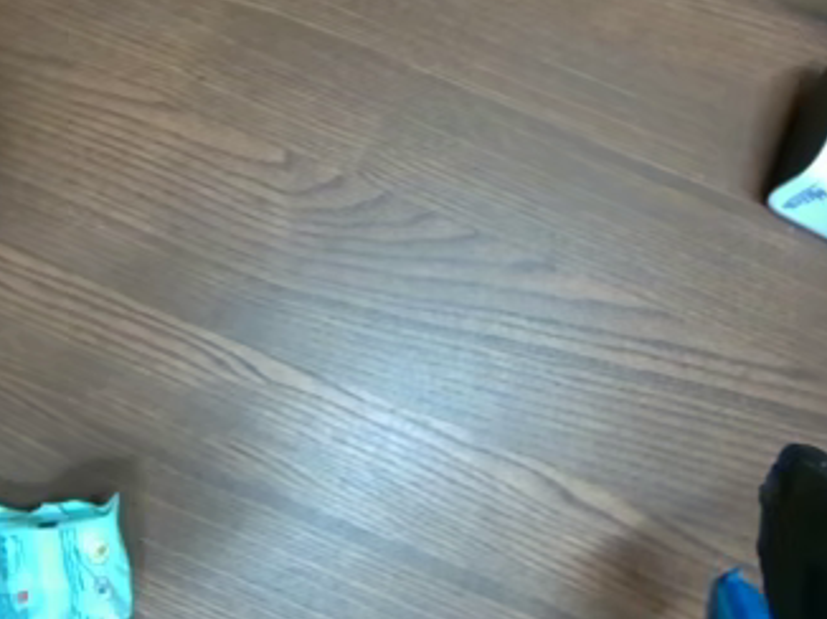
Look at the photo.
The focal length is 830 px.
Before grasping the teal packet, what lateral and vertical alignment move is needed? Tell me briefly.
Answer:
5.2 inches to the left and 10.5 inches down.
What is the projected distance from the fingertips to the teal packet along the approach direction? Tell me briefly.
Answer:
Approximately 8.7 inches.
